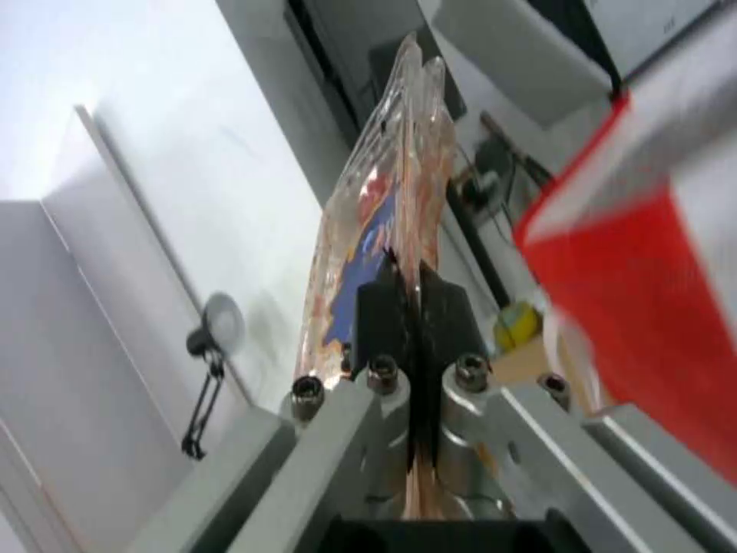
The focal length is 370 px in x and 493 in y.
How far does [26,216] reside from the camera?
1.200 m

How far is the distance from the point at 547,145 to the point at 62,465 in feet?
9.692

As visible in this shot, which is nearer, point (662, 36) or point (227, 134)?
point (227, 134)

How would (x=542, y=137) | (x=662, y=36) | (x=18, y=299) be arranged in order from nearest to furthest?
(x=18, y=299), (x=662, y=36), (x=542, y=137)

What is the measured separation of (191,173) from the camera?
1.033 meters

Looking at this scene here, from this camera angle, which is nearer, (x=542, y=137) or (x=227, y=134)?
(x=227, y=134)

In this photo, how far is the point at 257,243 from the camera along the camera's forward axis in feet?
3.325

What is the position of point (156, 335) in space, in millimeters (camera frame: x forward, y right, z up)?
(1227, -702, -147)

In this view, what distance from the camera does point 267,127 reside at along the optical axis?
0.897 m

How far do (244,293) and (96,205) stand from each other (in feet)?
1.785

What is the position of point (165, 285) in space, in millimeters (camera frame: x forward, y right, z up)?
(1146, -629, -22)

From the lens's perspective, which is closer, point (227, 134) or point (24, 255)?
point (227, 134)

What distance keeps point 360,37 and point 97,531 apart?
127.6cm

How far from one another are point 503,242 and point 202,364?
4.751 ft

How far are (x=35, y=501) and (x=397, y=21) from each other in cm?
148.1

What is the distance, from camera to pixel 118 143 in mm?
1110

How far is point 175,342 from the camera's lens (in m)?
1.201

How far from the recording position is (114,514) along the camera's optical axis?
1.107 meters

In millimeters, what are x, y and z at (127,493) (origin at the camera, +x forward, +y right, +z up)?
(1149, -750, -505)

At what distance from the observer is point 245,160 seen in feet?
3.119

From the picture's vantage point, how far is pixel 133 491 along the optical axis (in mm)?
1161

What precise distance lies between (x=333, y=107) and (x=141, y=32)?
1.749 ft

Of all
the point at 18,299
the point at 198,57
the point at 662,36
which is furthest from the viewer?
the point at 662,36
